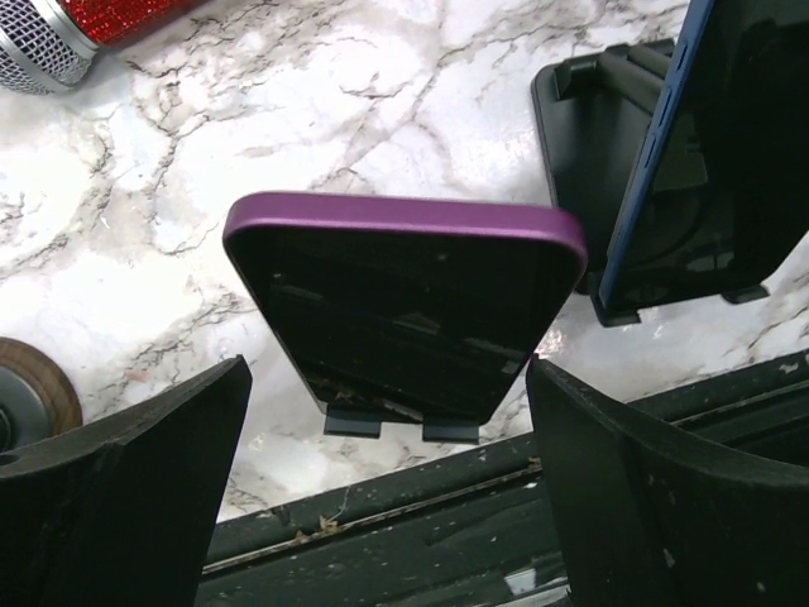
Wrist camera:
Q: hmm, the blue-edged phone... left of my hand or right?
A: For the blue-edged phone, it's right.
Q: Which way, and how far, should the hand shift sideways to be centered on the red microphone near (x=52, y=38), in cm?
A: Approximately 14.8 centimeters left.
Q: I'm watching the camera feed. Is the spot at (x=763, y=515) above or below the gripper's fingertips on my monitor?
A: The spot at (x=763, y=515) appears below the gripper's fingertips in the shot.
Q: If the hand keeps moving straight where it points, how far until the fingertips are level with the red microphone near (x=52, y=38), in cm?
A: That'd be 14.6 centimeters.
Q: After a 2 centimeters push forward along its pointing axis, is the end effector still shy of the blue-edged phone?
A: yes
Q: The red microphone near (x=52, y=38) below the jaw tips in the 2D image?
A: No.
